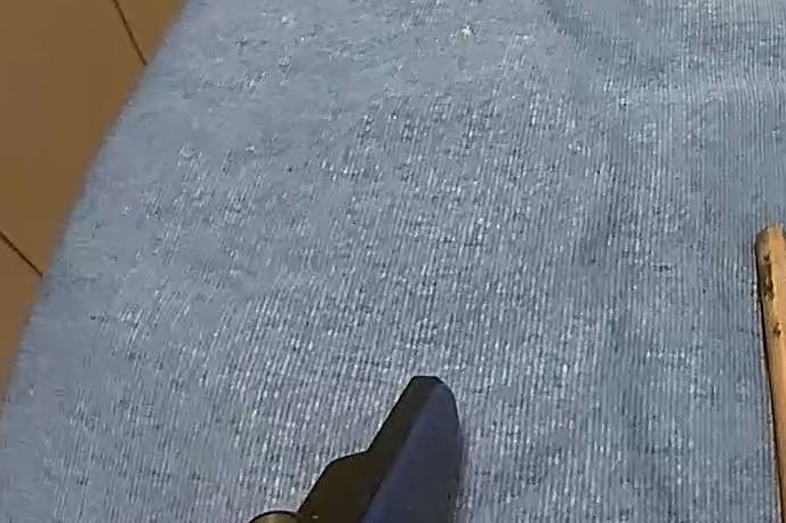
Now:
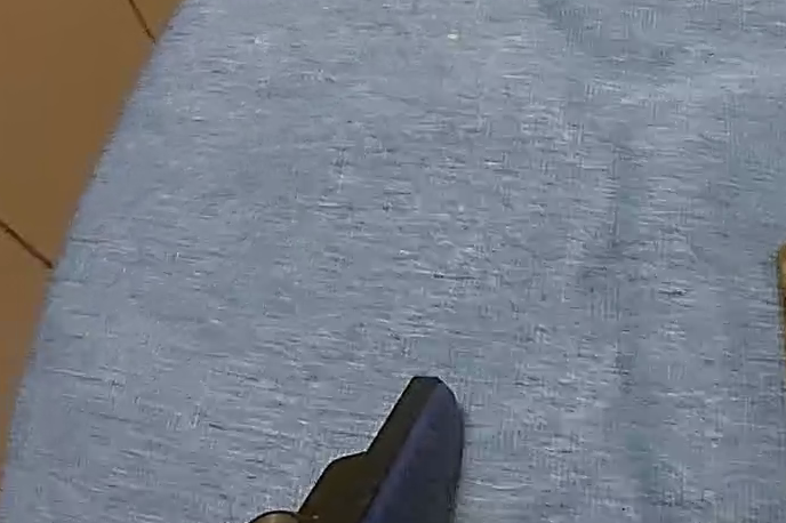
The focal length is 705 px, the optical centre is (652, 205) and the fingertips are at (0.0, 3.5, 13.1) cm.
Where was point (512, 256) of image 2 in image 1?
[519, 227]
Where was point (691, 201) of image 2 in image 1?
[681, 188]
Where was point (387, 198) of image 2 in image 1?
[405, 169]
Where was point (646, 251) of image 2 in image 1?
[640, 229]
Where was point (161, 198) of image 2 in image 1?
[183, 155]
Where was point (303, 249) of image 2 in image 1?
[324, 210]
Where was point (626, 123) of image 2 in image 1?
[624, 119]
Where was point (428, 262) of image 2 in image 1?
[442, 228]
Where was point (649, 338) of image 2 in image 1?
[639, 304]
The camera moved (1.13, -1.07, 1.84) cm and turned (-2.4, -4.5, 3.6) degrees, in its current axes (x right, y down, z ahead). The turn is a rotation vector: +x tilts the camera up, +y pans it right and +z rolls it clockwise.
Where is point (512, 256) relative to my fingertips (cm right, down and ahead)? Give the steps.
Match in image 1: (519, 227)
Lens distortion: small
Without the rotation = (519, 227) rotated by (2.4, 4.5, -3.6) degrees = (576, 204)
Parallax in x = 576 - 512 = 64 px
Pixels from centre = 576 - 652 = -76 px
Depth = (focal length · move right - pixels from centre · move ahead) / parallax = (705 · 1.13 - (-76) · 1.84) / 64 = (796.65 - (-139.84)) / 64 = 936.49 / 64 = 14.6 cm
Right of the camera = (x - centre x) · depth / focal length = (512 - 652) · 14.6 / 705 = -2.9 cm
Down from the camera = (y - centre y) · depth / focal length = (256 - 205) · 14.6 / 705 = 1.1 cm
Offset = (right, down, depth) - fingertips = (-2.9, 1.1, 14.6) - (0.0, 3.5, 13.1) = (-2.9, -2.4, 1.5) cm
Between the fingers? no
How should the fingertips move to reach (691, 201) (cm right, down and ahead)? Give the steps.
Match in image 1: (681, 188)
Lens distortion: small
Without the rotation = (681, 188) rotated by (2.4, 4.5, -3.6) degrees = (735, 155)
Parallax in y = 155 - 201 = -46 px
Pixels from centre = 155 - 205 = -50 px
Depth = (focal length · move down - pixels from centre · move ahead) / parallax = (705 · (-1.07) - (-50) · 1.84) / (-46) = (-754.35 - (-92)) / (-46) = -662.35 / (-46) = 14.4 cm
Right of the camera = (x - centre x) · depth / focal length = (691 - 652) · 14.4 / 705 = 0.8 cm
Down from the camera = (y - centre y) · depth / focal length = (201 - 205) · 14.4 / 705 = -0.1 cm
Offset = (right, down, depth) - fingertips = (0.8, -0.1, 14.4) - (0.0, 3.5, 13.1) = (0.8, -3.6, 1.3) cm
Between the fingers? no
